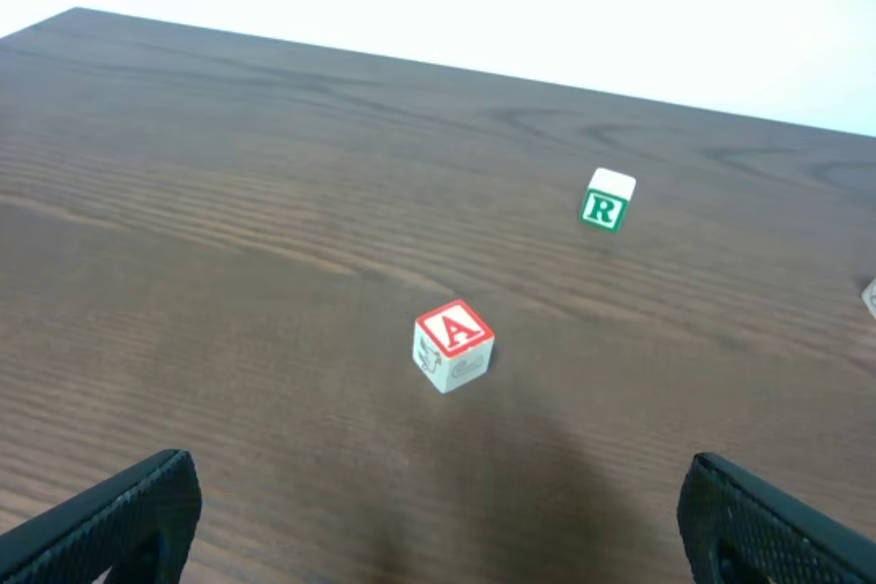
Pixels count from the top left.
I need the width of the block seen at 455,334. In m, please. ~0.042 metres
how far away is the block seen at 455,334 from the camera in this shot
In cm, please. ~26.2 centimetres
